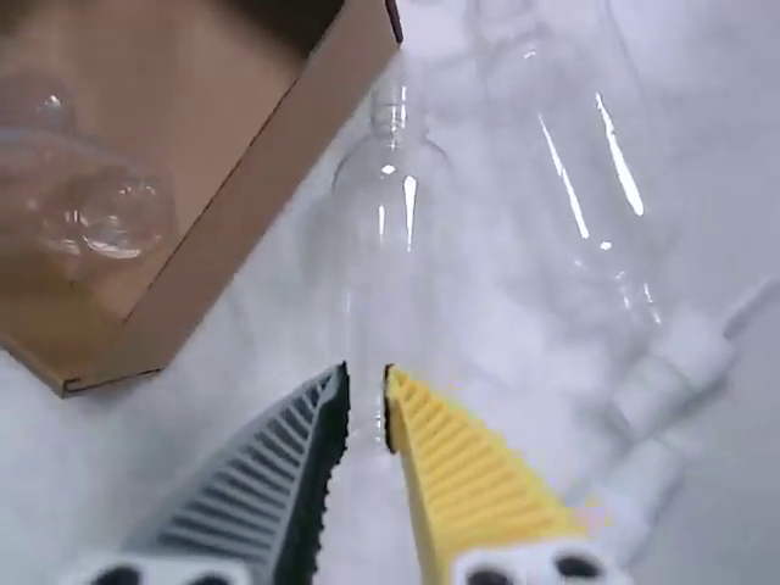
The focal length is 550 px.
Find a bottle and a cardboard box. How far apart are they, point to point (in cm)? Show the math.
Bottle: pixel (394, 185), depth ≈ 20.5 cm
Cardboard box: pixel (226, 94), depth ≈ 21.5 cm
Difference across the image ≈ 7.5 cm
Depth difference = 21.5 - 20.5 = 1.0 cm
Distance = sqrt(difference across the image^2 + depth difference^2) = sqrt(7.5^2 + 1.0^2) = 7.6 cm
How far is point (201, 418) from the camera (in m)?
0.211
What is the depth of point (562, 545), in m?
0.081
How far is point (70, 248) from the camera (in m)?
0.217
